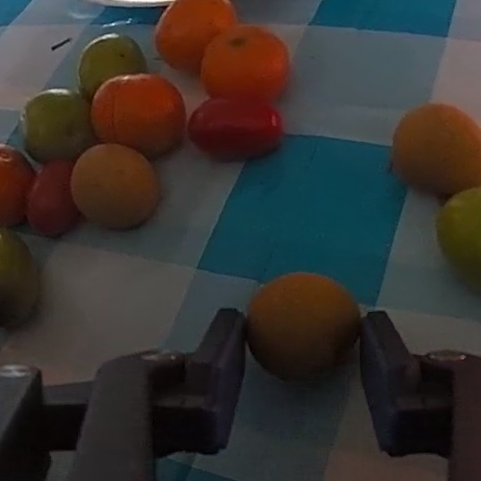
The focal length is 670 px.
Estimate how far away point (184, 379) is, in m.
0.101
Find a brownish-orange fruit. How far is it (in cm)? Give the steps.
Location: (304, 324)
Edges: (283, 380), (319, 274)
Apparent span = sqrt((319 - 283)**2 + (380 - 274)**2) = 112 px
Physical span ~ 2.4 cm
Distance = focal length * physical span / apparent span = 670 * 2.4 / 112 = 14.4 cm
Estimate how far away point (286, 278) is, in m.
0.147
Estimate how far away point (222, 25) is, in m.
0.245
